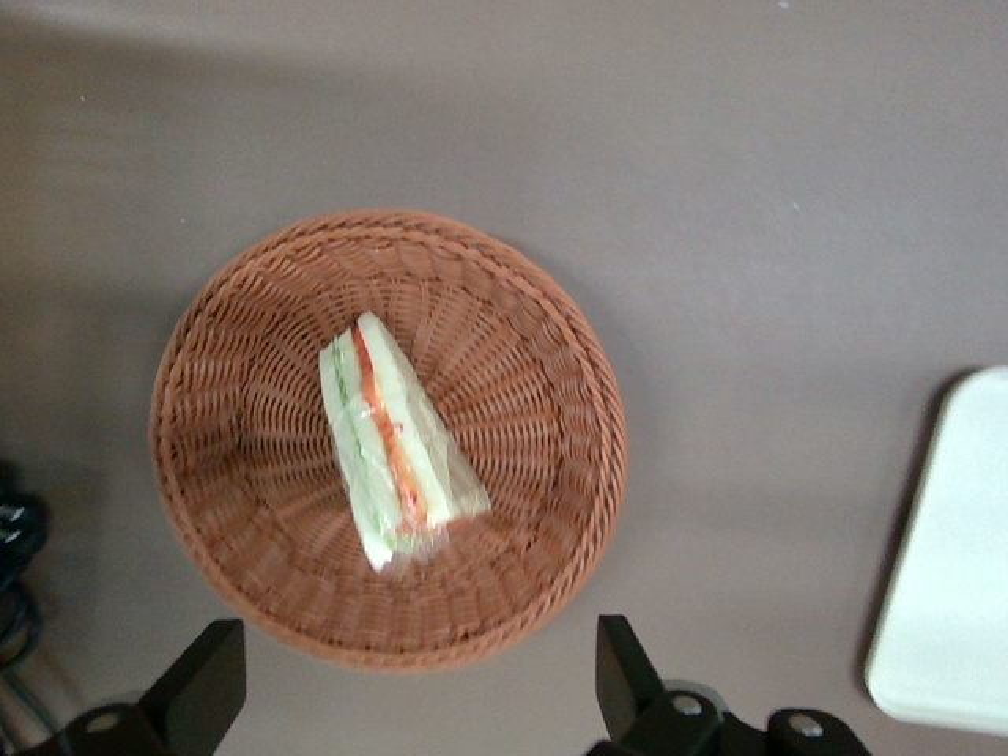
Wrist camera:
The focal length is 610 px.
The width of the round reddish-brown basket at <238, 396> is 29.0 cm.
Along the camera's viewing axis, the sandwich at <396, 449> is 32.2 cm out.
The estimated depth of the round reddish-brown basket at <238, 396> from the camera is 40.9 cm.
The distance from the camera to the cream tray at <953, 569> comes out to 43.5 cm.
